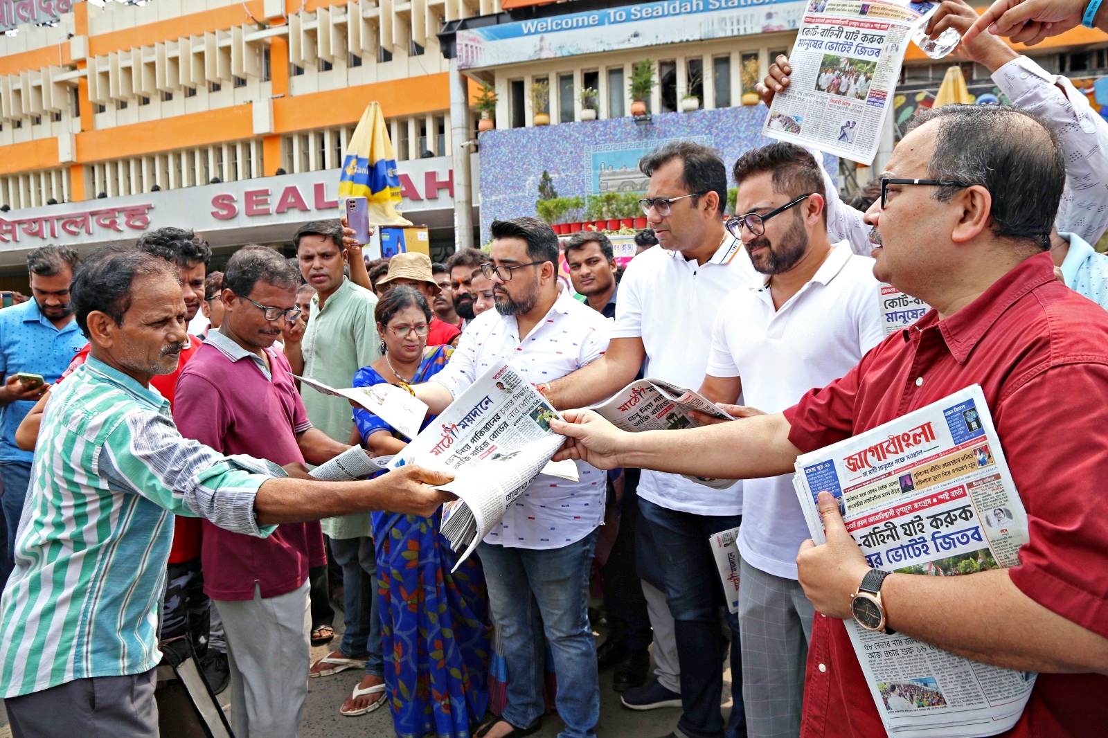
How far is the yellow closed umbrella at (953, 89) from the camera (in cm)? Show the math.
Edges: (934, 99), (974, 99)
Real size ≈ 25.7 cm
Size in the image = 974 - 934 = 40 px
Focal length ≈ 760 px
Distance from the camera = focal length × real size / size in the image = 760 × 25.7 / 40 = 488.3 cm
